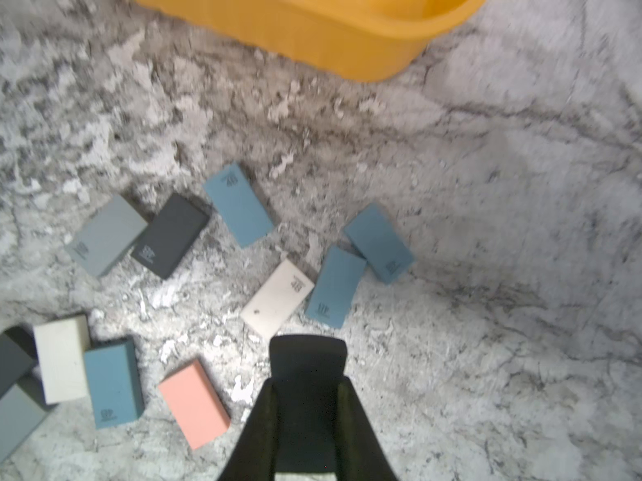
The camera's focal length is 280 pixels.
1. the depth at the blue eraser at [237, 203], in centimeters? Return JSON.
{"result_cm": 17.0}
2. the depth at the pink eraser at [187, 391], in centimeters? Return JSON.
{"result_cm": 16.9}
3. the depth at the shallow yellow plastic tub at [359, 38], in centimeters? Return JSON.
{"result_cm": 12.8}
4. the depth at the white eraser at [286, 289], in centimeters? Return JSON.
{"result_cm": 17.3}
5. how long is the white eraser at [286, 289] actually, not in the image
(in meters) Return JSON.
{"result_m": 0.044}
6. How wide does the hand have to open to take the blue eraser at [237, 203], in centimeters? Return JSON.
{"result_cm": 2.4}
